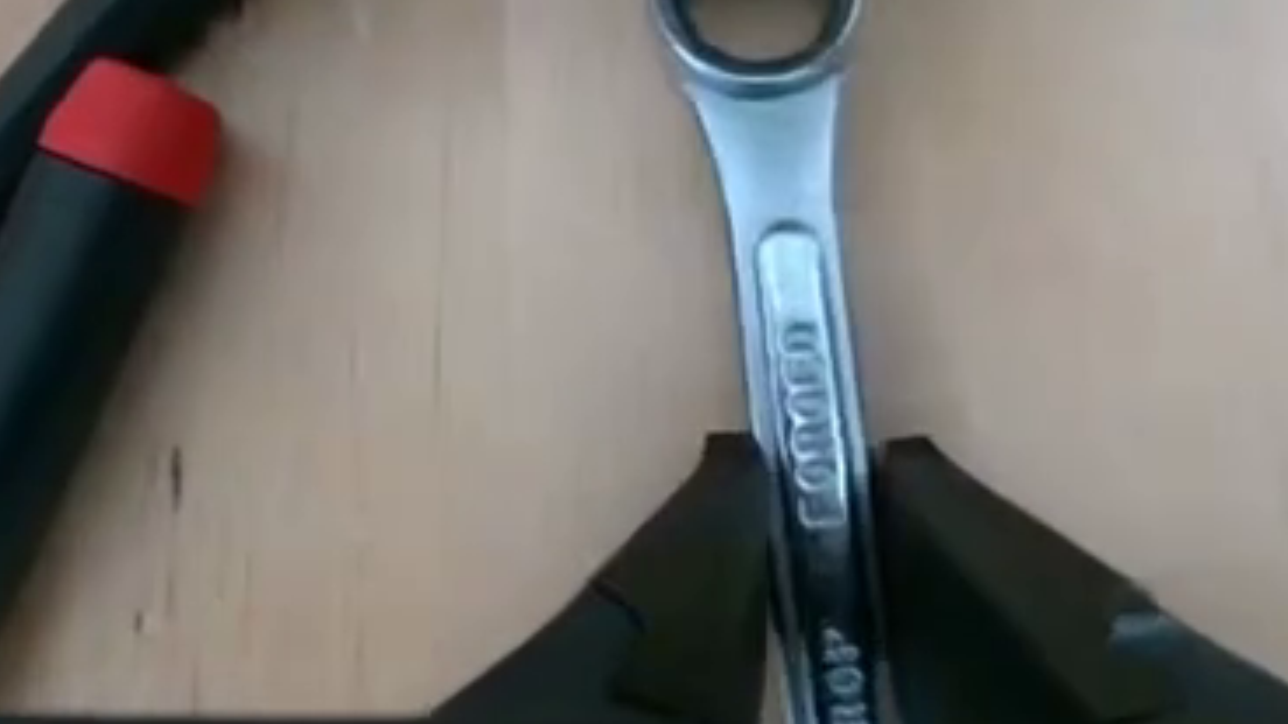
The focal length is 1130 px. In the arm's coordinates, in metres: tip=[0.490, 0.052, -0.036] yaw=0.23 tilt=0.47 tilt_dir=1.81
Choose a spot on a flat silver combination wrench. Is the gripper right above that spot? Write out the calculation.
Flat silver combination wrench: at (789, 320)
Spot straight below the gripper: (824, 481)
Error right in the picture: about -0.004 m
Error up in the picture: about 0.014 m
Picture right, in the arm's axes = (cos(yaw), sin(yaw)) = (cos(0.23), sin(0.23)) = (0.974, 0.228)
Picture up, in the arm's axes = (-sin(yaw), cos(yaw)) = (-0.228, 0.974)
Move = error right * picture right + error up * picture up = -0.004 * (0.974, 0.228) + 0.014 * (-0.228, 0.974) = (-0.007, 0.013) m
Target = tip + move = (0.490, 0.052) + (-0.007, 0.013) = (0.483, 0.065) m
Length of the move = sqrt((-0.007)^2 + 0.013^2) = 0.015 m
Lined up (within 0.02 m)? 0.015 < 0.02, so yes
